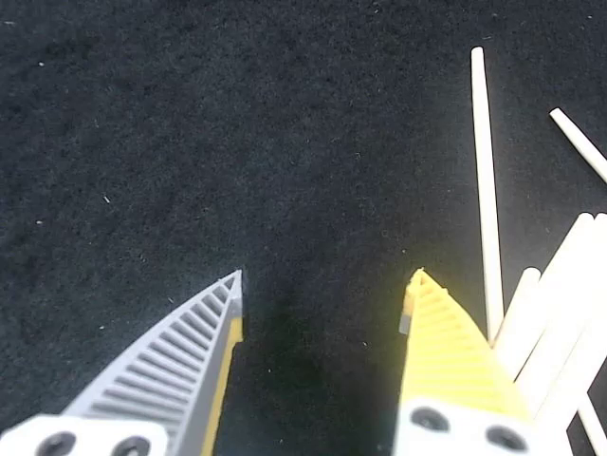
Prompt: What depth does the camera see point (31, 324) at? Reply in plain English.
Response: About 5.4 inches.

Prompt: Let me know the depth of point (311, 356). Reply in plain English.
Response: 5.9 inches from the camera.

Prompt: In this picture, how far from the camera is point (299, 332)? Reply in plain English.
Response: Close to 5.9 inches.

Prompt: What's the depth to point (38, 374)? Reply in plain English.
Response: Point (38, 374) sits about 5.3 inches away.

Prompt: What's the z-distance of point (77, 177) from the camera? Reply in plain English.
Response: It's about 5.9 inches away.

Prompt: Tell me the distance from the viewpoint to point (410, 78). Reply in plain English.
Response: That's 7.1 inches.

